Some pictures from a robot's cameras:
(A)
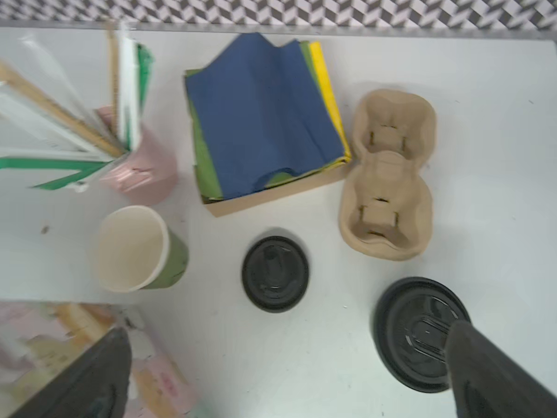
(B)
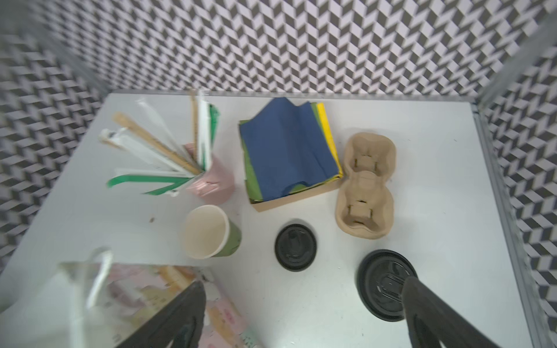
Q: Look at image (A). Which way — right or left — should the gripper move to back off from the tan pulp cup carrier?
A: Left.
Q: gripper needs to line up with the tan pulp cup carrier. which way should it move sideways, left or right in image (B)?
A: Right.
